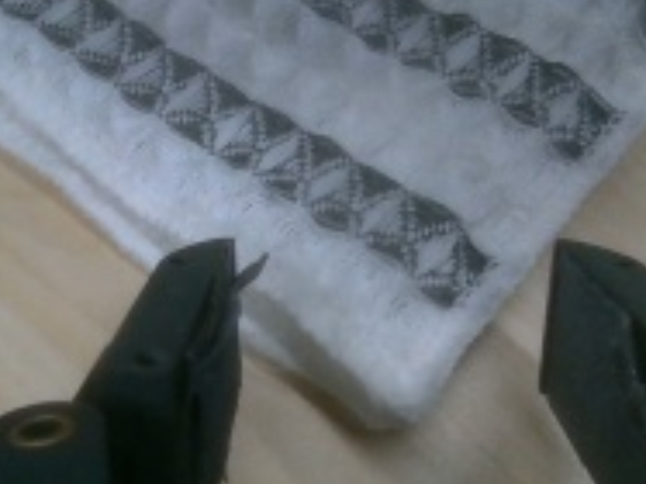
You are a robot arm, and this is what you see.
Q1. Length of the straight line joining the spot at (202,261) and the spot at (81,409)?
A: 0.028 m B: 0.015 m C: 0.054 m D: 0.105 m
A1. A

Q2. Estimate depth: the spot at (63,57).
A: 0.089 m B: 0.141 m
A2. B

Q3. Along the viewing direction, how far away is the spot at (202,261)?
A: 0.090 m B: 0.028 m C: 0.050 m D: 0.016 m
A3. A

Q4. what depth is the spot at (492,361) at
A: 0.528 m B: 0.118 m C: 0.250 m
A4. B

